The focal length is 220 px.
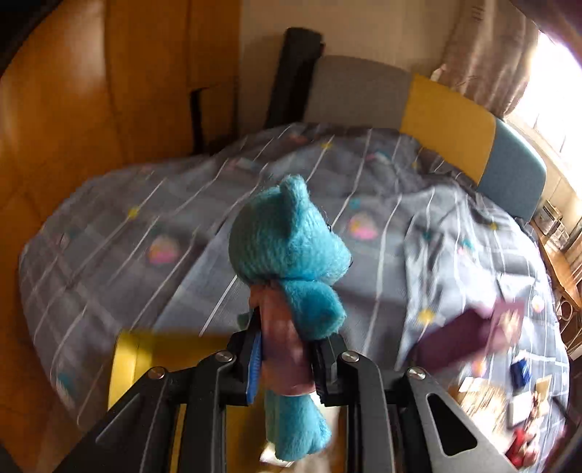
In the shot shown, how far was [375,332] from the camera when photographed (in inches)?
11.03

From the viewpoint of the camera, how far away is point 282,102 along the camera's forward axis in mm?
799

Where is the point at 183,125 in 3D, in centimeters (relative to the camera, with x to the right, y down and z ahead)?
(-45.0, -56.8, 79.3)

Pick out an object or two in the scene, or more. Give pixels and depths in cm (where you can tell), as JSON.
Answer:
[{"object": "blue teddy bear", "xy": [287, 250], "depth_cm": 9.8}, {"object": "yellow tray", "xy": [126, 360], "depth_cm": 19.8}, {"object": "wooden wardrobe", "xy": [91, 109]}]

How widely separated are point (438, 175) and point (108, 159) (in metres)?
1.145

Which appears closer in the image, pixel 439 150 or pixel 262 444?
pixel 262 444

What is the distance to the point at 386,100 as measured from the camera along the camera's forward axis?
1.993 ft

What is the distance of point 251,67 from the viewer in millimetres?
882

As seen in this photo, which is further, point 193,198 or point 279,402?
point 193,198

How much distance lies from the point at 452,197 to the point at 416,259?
0.925 feet

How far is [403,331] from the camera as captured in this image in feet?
0.891

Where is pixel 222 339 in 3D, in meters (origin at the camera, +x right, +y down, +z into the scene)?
(-0.072, 0.097, 0.234)

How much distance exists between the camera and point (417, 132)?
61.7cm

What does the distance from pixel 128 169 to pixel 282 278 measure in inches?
28.70

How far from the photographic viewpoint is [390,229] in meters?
0.409

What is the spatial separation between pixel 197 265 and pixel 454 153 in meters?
0.887

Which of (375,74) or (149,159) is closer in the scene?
(375,74)

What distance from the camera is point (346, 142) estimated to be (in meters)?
0.569
